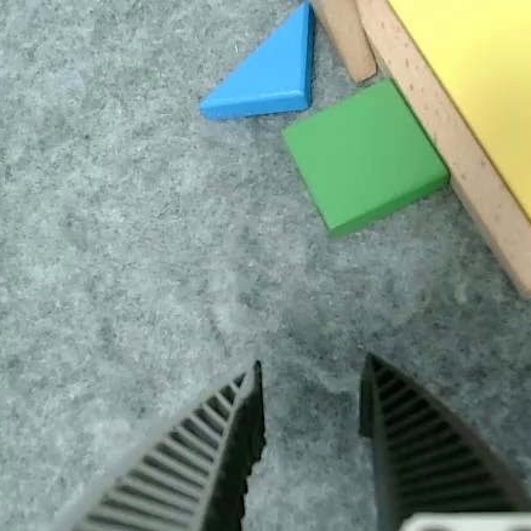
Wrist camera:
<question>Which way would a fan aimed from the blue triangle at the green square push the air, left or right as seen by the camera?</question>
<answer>right</answer>
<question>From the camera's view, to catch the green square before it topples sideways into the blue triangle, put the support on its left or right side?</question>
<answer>left</answer>
